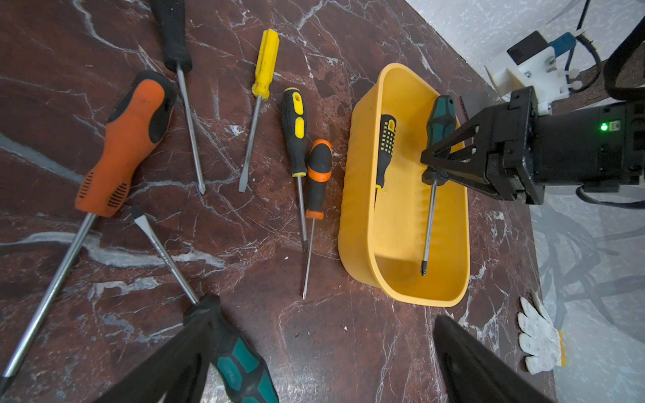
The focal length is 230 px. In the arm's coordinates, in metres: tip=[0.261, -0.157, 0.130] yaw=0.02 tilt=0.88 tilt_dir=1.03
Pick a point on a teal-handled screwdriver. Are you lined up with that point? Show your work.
Teal-handled screwdriver: pixel (440, 119)
Spot straight below the gripper: (244, 293)
Gap right in the image ≈ 0.196 m
Gap up in the image ≈ 0.180 m
Image right, in the arm's axes = (cos(yaw), sin(yaw)) = (cos(0.02), sin(0.02)) = (1.000, 0.020)
Image up, in the arm's axes = (-sin(yaw), cos(yaw)) = (-0.020, 1.000)
Move = gap right * image right + gap up * image up = 0.196 * (1.000, 0.020) + 0.180 * (-0.020, 1.000) = (0.192, 0.184) m
Goal = tip + move = (0.261, -0.157) + (0.192, 0.184) = (0.453, 0.027) m
Length of the move = sqrt(0.192^2 + 0.184^2) = 0.266 m
Lined up (within 0.02 m)? 0.266 >= 0.02, so no
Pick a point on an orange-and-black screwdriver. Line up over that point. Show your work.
Orange-and-black screwdriver: pixel (318, 174)
Spot straight below the gripper: (244, 293)
Gap right in the image ≈ 0.058 m
Gap up in the image ≈ 0.105 m
Image right, in the arm's axes = (cos(yaw), sin(yaw)) = (cos(0.02), sin(0.02)) = (1.000, 0.020)
Image up, in the arm's axes = (-sin(yaw), cos(yaw)) = (-0.020, 1.000)
Move = gap right * image right + gap up * image up = 0.058 * (1.000, 0.020) + 0.105 * (-0.020, 1.000) = (0.056, 0.106) m
Goal = tip + move = (0.261, -0.157) + (0.056, 0.106) = (0.317, -0.051) m
Length of the move = sqrt(0.056^2 + 0.106^2) = 0.120 m
Lined up before moving (within 0.02 m)? 0.120 >= 0.02, so no
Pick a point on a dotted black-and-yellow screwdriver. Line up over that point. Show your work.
Dotted black-and-yellow screwdriver: pixel (385, 147)
Spot straight below the gripper: (244, 293)
Gap right in the image ≈ 0.150 m
Gap up in the image ≈ 0.153 m
Image right, in the arm's axes = (cos(yaw), sin(yaw)) = (cos(0.02), sin(0.02)) = (1.000, 0.020)
Image up, in the arm's axes = (-sin(yaw), cos(yaw)) = (-0.020, 1.000)
Move = gap right * image right + gap up * image up = 0.150 * (1.000, 0.020) + 0.153 * (-0.020, 1.000) = (0.147, 0.156) m
Goal = tip + move = (0.261, -0.157) + (0.147, 0.156) = (0.408, -0.001) m
Length of the move = sqrt(0.147^2 + 0.156^2) = 0.214 m
Lined up before moving (within 0.02 m)? 0.214 >= 0.02, so no
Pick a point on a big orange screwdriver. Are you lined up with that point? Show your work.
Big orange screwdriver: pixel (129, 139)
Spot straight below the gripper: (244, 293)
Gap right in the image ≈ -0.090 m
Gap up in the image ≈ 0.098 m
Image right, in the arm's axes = (cos(yaw), sin(yaw)) = (cos(0.02), sin(0.02)) = (1.000, 0.020)
Image up, in the arm's axes = (-sin(yaw), cos(yaw)) = (-0.020, 1.000)
Move = gap right * image right + gap up * image up = -0.090 * (1.000, 0.020) + 0.098 * (-0.020, 1.000) = (-0.092, 0.096) m
Goal = tip + move = (0.261, -0.157) + (-0.092, 0.096) = (0.169, -0.061) m
Length of the move = sqrt((-0.092)^2 + 0.096^2) = 0.133 m
Lined up (within 0.02 m)? 0.133 >= 0.02, so no
